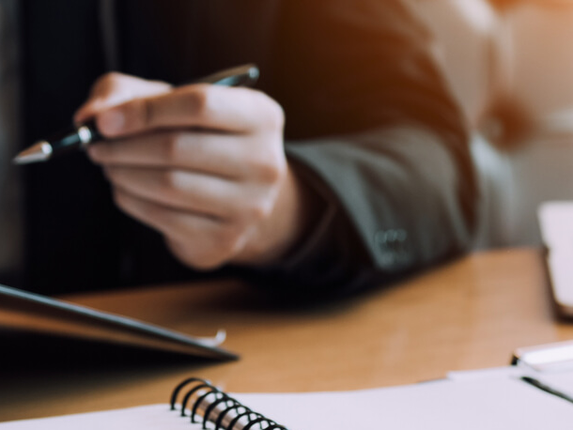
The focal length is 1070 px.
Query: Is it the pen at 95,135 or point 344,234 that's farther from the camera?
Result: Probably point 344,234.
Query: Calculate the distance from the pen at 95,135 to point 344,234. Answer in mm.
Result: Just about 203 mm.
